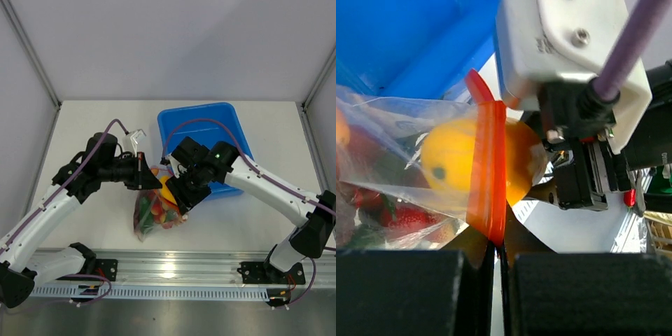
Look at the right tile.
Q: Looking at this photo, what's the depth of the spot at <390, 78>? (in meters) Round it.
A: 0.35 m
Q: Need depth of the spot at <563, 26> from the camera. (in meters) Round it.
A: 0.13 m
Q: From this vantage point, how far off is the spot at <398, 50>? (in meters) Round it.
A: 0.36 m
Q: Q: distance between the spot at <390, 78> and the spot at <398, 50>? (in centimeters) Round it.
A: 4 cm
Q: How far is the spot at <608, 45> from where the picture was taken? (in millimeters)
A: 137 mm
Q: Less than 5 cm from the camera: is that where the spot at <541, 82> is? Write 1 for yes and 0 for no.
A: 0
